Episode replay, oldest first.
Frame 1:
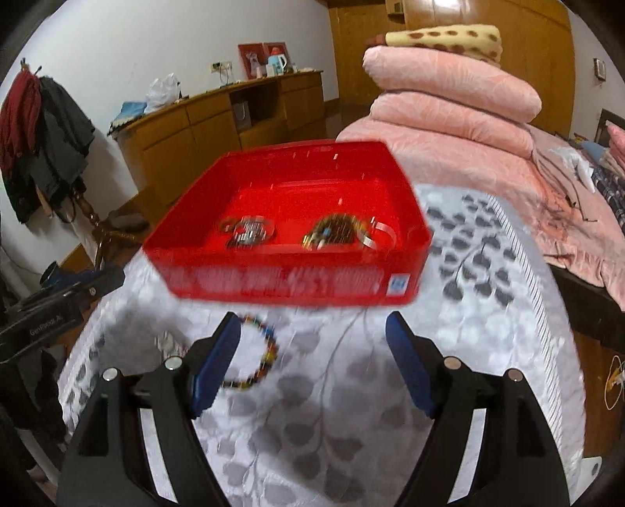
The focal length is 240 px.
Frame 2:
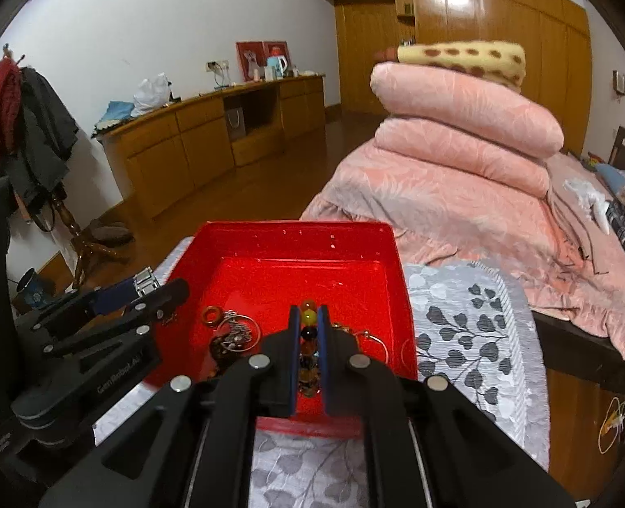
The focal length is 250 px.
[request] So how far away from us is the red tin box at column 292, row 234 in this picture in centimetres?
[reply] About 31.9 cm
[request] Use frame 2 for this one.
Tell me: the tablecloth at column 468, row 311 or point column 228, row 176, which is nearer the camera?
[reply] The tablecloth at column 468, row 311
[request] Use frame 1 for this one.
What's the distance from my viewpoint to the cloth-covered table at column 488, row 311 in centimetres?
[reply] About 16.9 cm
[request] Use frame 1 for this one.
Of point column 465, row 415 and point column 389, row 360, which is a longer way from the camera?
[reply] Point column 389, row 360
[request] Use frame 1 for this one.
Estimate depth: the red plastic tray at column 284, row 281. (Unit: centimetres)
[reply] About 17.7 cm
